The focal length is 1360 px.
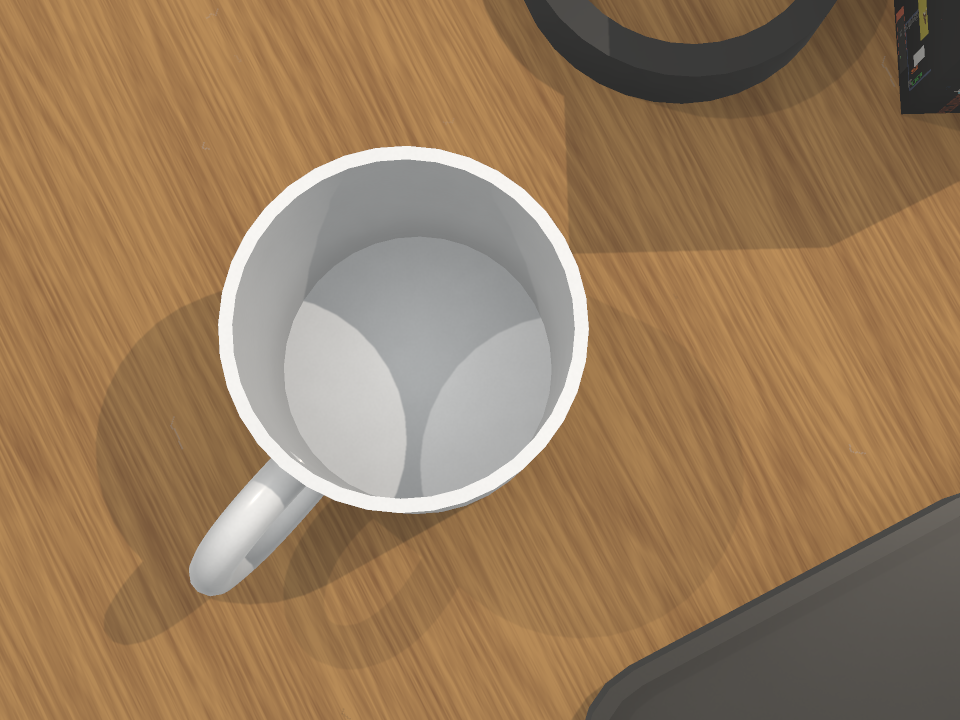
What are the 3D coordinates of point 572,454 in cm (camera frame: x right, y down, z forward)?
(2.5, 2.6, 37.5)

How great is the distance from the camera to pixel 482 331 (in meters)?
0.375

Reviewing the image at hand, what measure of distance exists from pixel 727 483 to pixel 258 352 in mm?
135

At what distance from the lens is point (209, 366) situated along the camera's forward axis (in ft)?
1.238

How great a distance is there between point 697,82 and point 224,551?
178 mm

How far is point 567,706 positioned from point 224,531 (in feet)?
0.392

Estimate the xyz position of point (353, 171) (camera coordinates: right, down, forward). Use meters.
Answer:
(-0.028, -0.041, 0.299)

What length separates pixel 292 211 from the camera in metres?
0.302

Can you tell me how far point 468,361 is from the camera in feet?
1.227

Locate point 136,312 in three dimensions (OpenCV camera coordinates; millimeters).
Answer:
(-96, -13, 379)

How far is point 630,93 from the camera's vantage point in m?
0.385

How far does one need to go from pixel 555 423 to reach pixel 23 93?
196 millimetres

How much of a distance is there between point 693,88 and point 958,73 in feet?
0.225

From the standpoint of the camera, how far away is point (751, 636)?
367 millimetres

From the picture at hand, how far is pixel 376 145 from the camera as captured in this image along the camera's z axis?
38.5cm

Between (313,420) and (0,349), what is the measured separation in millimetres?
90

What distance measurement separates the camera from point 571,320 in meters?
0.299

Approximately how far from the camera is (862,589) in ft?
1.210
